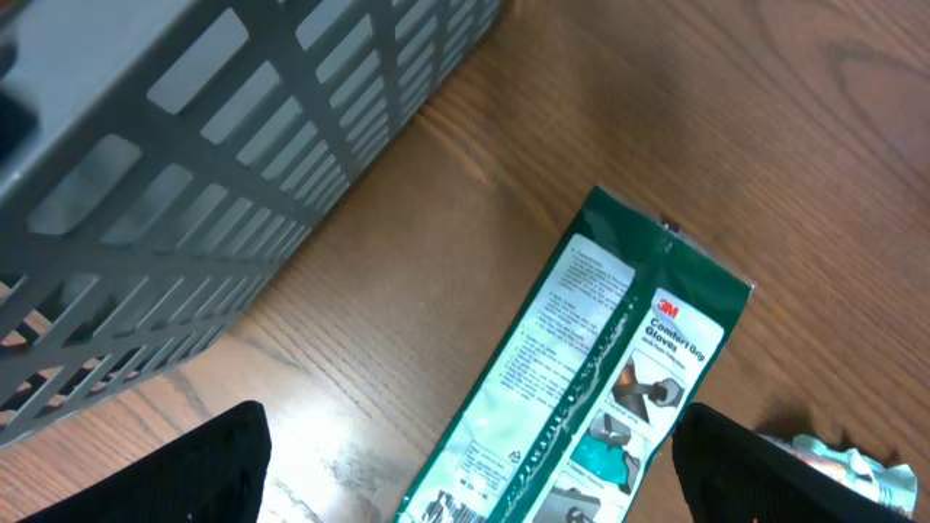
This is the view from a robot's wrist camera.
Please say whether the grey basket seen at <182, 172> lies to the right of the robot's hand. Return a boolean.
False
wrist view, fingers at the grey basket seen at <182, 172>, up or down?
Up
How far ahead of your fingertips is the grey basket seen at <182, 172>, counting only the way the gripper faces?
5.2 cm
